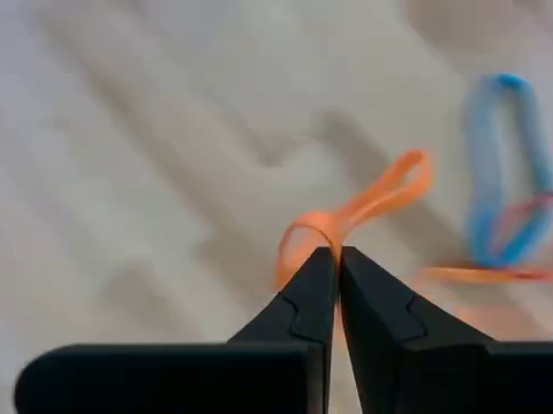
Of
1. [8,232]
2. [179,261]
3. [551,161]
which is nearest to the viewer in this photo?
[551,161]

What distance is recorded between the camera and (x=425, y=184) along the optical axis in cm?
15.5

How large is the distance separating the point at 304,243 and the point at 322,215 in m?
0.01

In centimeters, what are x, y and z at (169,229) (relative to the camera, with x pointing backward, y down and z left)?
(-19.3, 1.1, 5.3)

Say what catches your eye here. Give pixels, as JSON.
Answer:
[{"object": "blue band", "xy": [506, 173]}, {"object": "orange rubber band", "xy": [358, 209]}]

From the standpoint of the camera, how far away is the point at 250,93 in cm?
17.3

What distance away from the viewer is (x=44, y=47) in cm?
20.2

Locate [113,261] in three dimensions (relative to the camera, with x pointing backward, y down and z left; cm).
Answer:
(-20.4, 2.9, 8.5)

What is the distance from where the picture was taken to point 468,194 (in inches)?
5.95

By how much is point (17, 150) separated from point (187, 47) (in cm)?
11.3

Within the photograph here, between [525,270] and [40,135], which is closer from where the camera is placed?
[525,270]

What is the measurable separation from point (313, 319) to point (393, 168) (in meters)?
0.11

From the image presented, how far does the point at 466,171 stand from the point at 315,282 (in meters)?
0.10

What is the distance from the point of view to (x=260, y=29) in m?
0.17

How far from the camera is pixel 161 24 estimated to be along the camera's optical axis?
0.597 ft

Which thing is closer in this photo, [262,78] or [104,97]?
[262,78]

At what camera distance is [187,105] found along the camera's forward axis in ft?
0.60

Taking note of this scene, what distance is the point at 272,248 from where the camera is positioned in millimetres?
178
